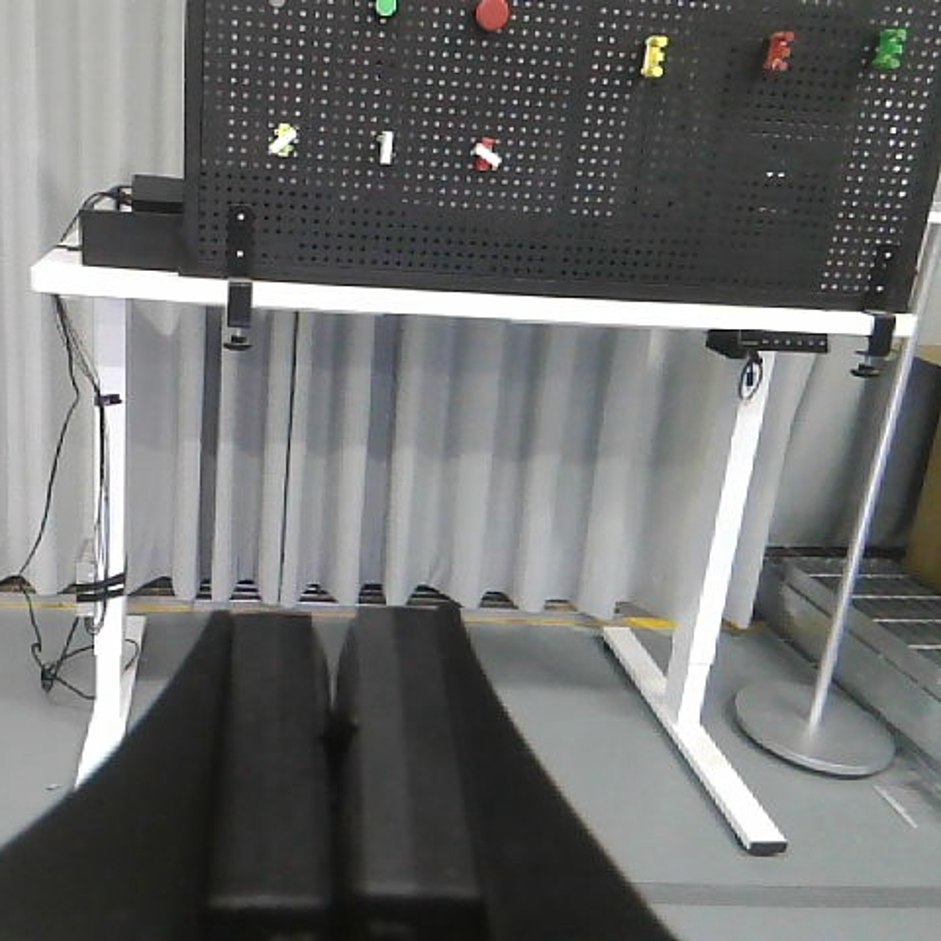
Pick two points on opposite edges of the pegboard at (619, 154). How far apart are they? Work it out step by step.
Actual size: about 97.0 cm
Edge pixels: (187, 154), (940, 154)
Size in the image = 940 - 187 = 753 px
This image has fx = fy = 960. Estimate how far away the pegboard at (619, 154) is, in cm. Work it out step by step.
Distance = focal length * actual size / size in the image = 960 * 97.0 / 753 = 123.7 cm
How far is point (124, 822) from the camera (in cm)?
7.8
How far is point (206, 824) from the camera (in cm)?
8.0
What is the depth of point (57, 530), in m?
2.030
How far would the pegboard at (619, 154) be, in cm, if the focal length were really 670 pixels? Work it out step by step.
Distance = focal length * actual size / size in the image = 670 * 97.0 / 753 = 86.3 cm
